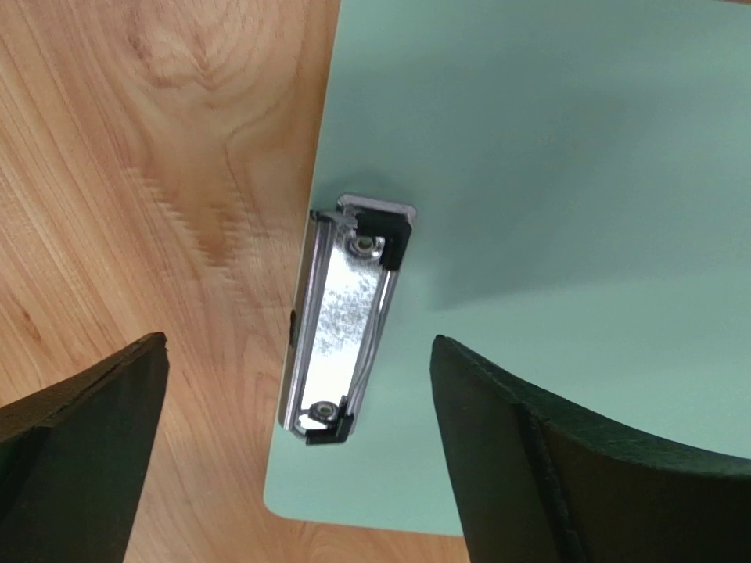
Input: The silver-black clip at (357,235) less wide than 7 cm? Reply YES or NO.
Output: YES
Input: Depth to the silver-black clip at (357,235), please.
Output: ~5.7 in
